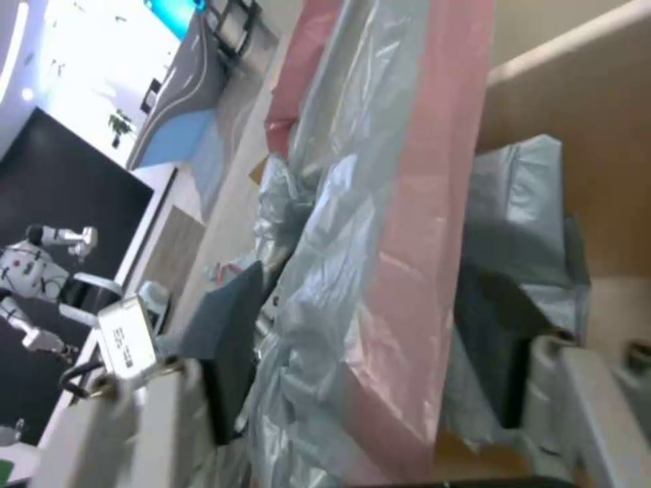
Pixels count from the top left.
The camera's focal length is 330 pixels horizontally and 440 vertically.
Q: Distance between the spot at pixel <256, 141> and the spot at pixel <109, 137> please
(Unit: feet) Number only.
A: 14.3
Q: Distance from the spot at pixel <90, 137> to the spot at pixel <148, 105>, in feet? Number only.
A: 3.1
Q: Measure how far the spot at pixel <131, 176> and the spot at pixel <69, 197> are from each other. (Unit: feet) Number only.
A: 2.9
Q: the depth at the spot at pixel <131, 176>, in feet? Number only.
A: 18.3
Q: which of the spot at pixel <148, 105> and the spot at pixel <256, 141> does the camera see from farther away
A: spot at pixel <148, 105>
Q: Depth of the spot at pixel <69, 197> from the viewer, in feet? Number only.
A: 16.8
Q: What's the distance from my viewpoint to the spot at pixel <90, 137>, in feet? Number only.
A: 17.2
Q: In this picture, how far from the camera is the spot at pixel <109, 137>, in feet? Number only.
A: 17.6
